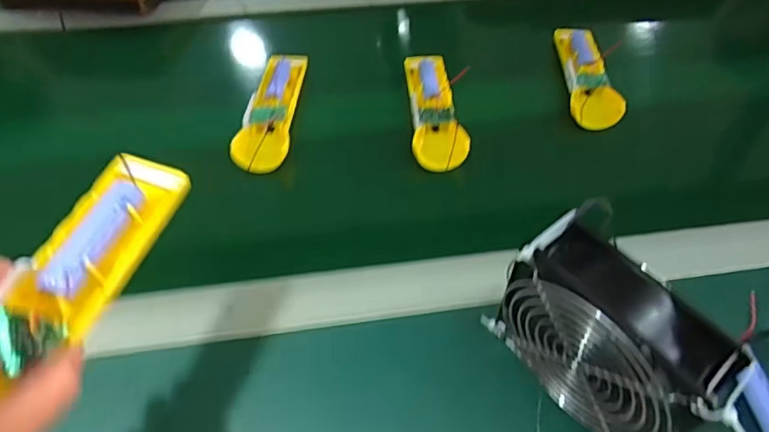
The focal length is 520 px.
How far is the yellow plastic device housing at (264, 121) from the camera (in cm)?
53.7
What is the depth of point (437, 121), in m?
0.532
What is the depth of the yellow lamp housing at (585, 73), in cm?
58.9
